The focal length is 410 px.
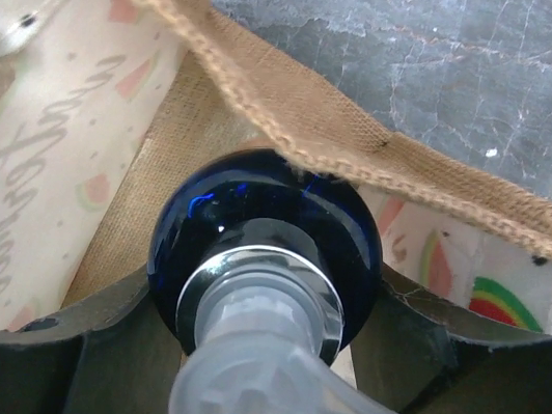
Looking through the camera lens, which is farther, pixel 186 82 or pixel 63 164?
pixel 186 82

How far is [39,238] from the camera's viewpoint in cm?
17.1

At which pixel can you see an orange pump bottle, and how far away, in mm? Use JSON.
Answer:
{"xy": [251, 217], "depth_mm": 99}

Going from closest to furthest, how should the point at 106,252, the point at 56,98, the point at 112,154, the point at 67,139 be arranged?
the point at 56,98 < the point at 67,139 < the point at 112,154 < the point at 106,252

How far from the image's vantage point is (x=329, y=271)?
10.2cm

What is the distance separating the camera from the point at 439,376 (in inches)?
2.42

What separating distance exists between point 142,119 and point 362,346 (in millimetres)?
155

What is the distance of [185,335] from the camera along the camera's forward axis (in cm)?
9.2

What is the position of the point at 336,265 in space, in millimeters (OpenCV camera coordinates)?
(15, 15, 102)

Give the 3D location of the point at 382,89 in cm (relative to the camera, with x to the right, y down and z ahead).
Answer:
(5.6, -6.2, 21.4)

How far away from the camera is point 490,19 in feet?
0.671

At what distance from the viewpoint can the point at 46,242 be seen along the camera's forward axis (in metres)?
0.178

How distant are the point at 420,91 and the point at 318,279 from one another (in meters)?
0.161

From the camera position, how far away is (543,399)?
44mm

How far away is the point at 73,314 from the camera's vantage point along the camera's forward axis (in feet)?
0.267

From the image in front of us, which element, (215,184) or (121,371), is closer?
(121,371)

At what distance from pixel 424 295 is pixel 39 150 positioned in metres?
0.134

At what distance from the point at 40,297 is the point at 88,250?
1.76 inches
